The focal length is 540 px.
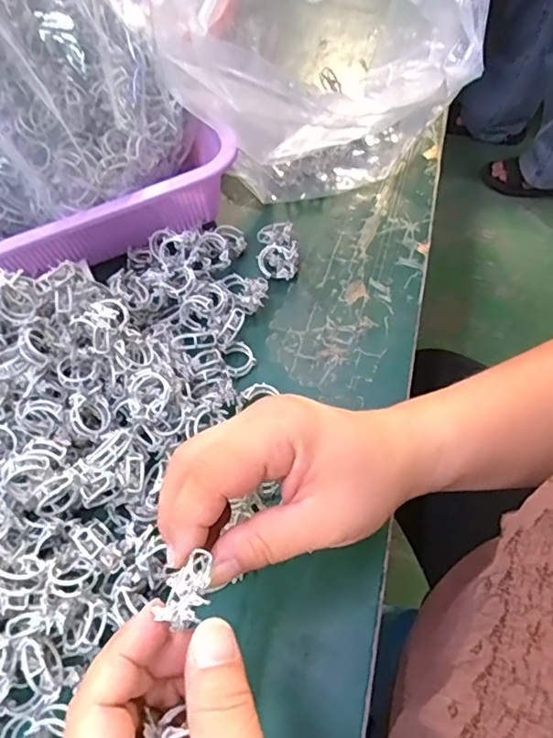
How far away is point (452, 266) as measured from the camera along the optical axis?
130.5 cm

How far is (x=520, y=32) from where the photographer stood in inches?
45.10

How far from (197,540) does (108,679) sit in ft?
0.18

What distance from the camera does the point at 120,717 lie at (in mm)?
177

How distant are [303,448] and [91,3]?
1.144ft

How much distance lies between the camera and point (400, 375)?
14.68 inches

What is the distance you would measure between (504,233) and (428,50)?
1.04m

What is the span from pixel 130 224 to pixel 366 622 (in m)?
0.32

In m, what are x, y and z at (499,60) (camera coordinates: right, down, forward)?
(0.511, -0.706, 1.248)

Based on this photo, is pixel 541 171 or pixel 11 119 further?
pixel 541 171

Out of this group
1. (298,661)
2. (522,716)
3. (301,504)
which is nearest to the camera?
(522,716)

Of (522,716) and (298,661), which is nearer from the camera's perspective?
(522,716)

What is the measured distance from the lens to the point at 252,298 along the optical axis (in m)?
0.39

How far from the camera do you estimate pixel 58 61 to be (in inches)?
15.11

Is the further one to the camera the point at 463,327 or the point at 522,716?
the point at 463,327

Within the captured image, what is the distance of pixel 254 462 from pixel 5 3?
0.37m

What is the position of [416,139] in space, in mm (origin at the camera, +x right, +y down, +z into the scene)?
(121, -200, 474)

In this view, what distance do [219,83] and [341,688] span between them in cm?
33.1

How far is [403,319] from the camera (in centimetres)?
39.2

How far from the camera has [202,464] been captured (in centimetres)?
21.7

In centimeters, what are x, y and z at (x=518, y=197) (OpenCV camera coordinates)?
(61.7, -43.8, 138.7)

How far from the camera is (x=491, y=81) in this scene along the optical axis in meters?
1.29

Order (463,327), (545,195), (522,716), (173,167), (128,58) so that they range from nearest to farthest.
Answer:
(522,716) → (128,58) → (173,167) → (463,327) → (545,195)
